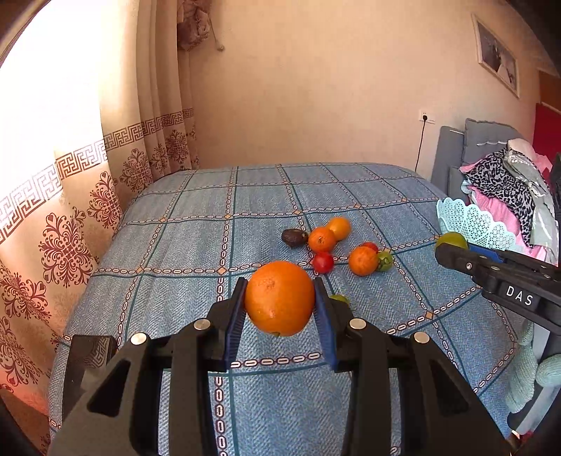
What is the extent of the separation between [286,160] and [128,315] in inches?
46.41

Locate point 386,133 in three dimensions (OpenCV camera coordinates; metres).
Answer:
(0.703, -0.631, 1.176)

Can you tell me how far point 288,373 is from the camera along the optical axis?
17.1 centimetres

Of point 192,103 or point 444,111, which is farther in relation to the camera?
point 444,111

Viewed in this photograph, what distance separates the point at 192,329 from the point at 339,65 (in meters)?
1.346

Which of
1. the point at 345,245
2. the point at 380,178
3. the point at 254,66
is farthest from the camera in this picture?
the point at 254,66

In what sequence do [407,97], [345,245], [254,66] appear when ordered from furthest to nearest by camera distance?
[407,97]
[254,66]
[345,245]

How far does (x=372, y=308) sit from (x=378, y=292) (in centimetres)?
2.9

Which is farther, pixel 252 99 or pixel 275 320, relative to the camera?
pixel 252 99

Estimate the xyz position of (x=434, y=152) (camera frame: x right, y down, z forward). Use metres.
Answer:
(1.205, -0.596, 1.263)

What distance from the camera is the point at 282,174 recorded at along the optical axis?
0.542 m

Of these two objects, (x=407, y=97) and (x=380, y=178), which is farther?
(x=407, y=97)

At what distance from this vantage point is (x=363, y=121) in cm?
112.7

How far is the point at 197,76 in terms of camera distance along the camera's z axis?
0.886 m

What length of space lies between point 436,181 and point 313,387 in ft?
5.741

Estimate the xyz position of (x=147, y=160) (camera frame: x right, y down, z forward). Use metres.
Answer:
(-0.386, -0.204, 0.527)

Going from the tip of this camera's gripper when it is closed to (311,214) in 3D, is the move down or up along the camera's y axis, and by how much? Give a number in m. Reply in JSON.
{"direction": "up", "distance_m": 0.062}

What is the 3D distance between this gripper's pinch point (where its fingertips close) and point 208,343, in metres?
0.068

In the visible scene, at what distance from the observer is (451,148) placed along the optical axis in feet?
3.732

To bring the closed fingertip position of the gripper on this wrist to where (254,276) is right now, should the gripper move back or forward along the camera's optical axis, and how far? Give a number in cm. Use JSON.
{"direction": "back", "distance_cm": 2.2}

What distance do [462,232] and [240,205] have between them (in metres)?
0.453

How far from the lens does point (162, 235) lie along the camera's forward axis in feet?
1.069

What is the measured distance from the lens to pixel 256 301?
0.318 ft

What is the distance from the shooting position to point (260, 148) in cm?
117.7

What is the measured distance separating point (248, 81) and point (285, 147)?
44.8cm

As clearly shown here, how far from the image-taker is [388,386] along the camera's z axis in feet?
0.140

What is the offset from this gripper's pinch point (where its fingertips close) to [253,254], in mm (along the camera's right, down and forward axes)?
(-34, -1, 163)
